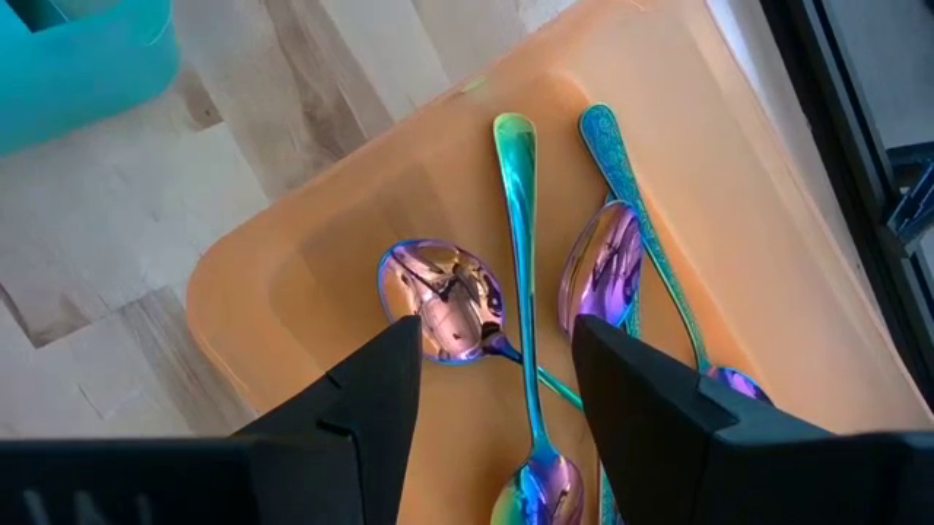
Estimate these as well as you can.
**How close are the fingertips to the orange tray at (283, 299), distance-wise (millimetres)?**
It's 107 mm.

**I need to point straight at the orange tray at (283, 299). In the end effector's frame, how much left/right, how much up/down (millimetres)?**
Shift 79 mm left and 21 mm down.

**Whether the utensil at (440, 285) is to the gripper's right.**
Nope.

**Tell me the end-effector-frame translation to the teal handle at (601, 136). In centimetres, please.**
Move the gripper 5.1 cm right, 3.3 cm up and 12.6 cm forward.

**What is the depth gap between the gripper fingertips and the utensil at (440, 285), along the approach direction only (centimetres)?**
Around 5.7 cm to go.

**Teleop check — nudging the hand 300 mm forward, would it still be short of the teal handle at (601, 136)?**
Nope.

